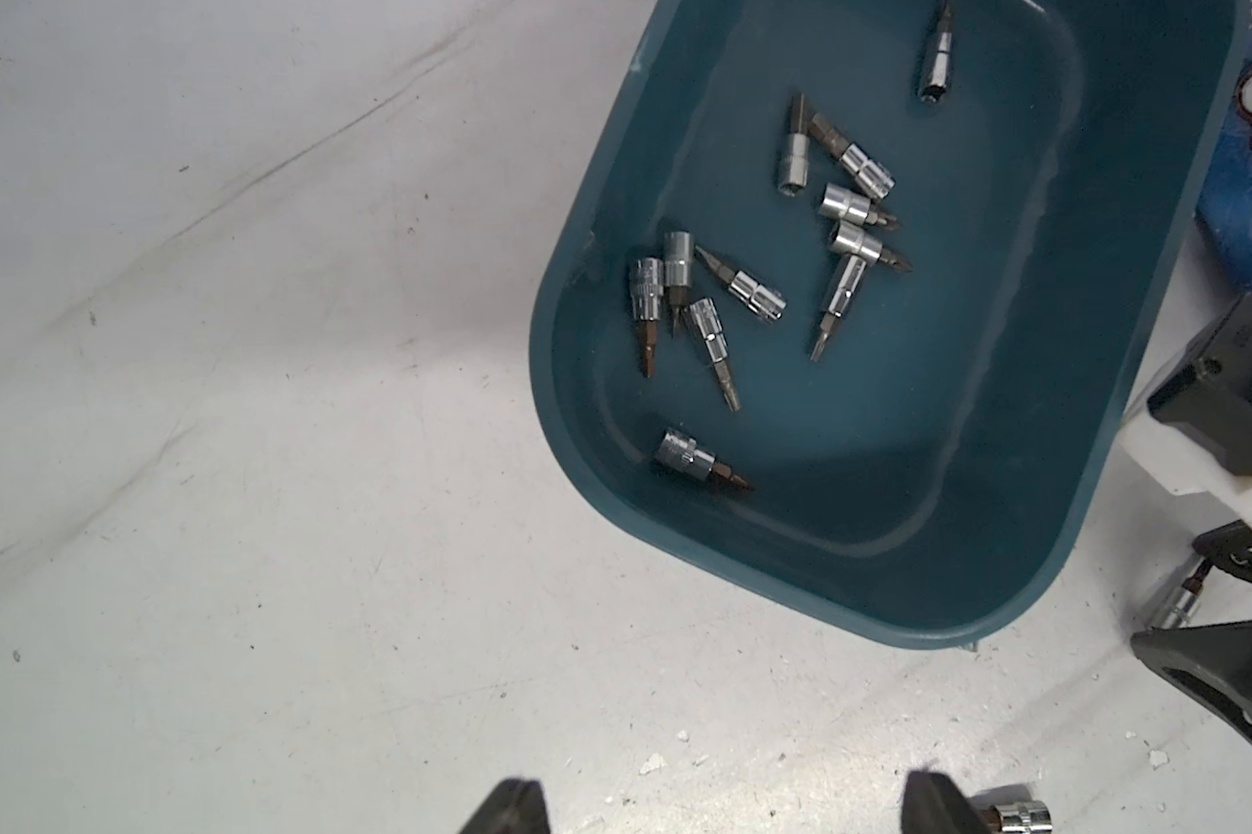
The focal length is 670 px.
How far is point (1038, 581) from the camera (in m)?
0.189
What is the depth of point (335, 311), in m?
0.221
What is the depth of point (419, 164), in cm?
22.6
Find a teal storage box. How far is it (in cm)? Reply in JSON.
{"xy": [922, 453], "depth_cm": 25.3}
